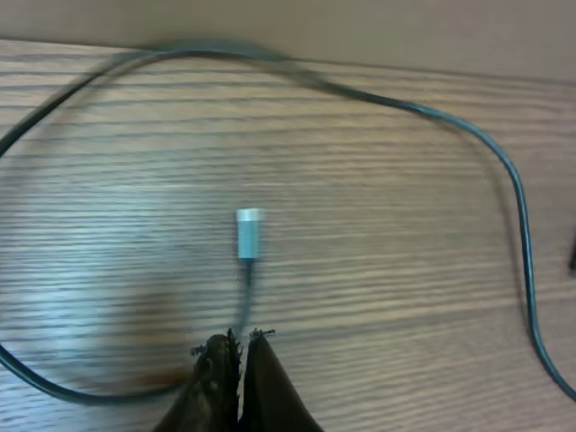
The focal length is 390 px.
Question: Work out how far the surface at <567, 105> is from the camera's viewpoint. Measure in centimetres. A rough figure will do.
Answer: 33cm

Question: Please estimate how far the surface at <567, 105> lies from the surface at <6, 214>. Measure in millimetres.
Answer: 400mm

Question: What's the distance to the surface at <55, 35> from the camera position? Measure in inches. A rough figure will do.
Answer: 8in

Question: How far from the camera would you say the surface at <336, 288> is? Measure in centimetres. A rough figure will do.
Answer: 23cm

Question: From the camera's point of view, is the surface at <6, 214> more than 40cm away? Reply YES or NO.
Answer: NO

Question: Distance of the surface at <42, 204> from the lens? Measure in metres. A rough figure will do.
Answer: 0.18m

